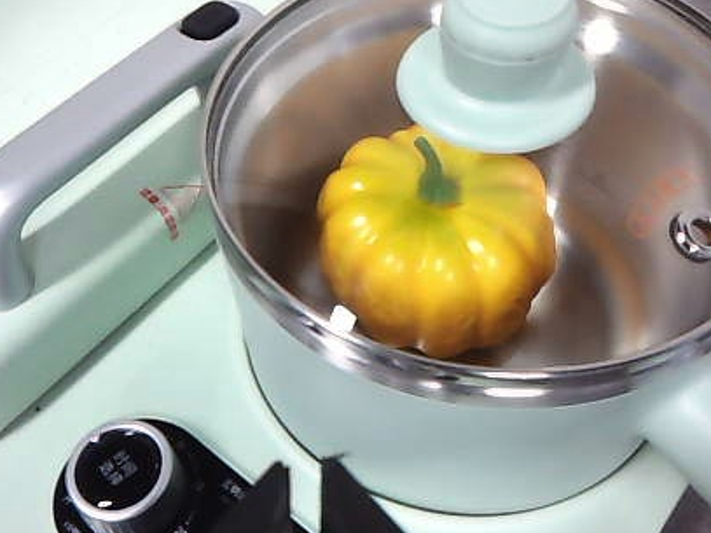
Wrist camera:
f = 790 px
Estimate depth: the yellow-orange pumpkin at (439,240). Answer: 25.1 centimeters
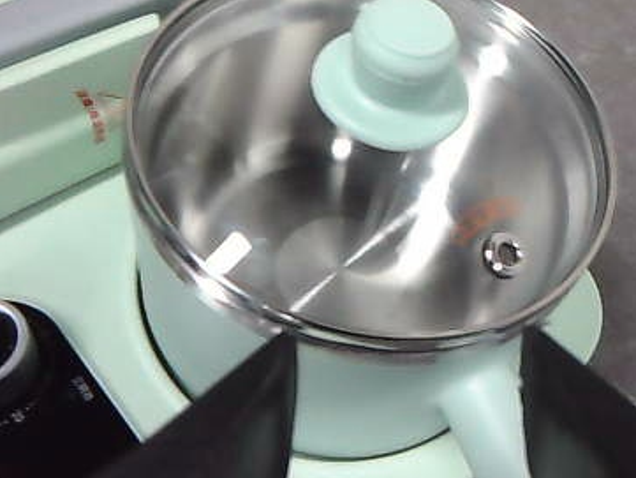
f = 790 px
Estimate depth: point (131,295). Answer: 31.2 centimeters
